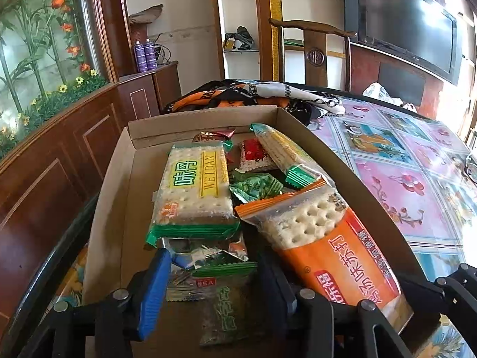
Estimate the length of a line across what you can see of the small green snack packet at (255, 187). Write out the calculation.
True size ~ 3.3 cm
Endpoints: (229, 185), (280, 190)
Size in pixels = sqrt((280 - 229)**2 + (190 - 185)**2) = 51 px
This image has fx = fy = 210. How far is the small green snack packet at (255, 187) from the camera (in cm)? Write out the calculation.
Distance = focal length * true size / size in pixels = 210 * 3.3 / 51 = 13.6 cm
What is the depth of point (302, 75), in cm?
120.7
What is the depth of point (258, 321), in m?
0.11
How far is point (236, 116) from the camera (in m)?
0.26
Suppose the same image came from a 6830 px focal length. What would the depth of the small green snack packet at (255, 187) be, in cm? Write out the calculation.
Distance = focal length * true size / size in pixels = 6830 * 3.3 / 51 = 441.9 cm
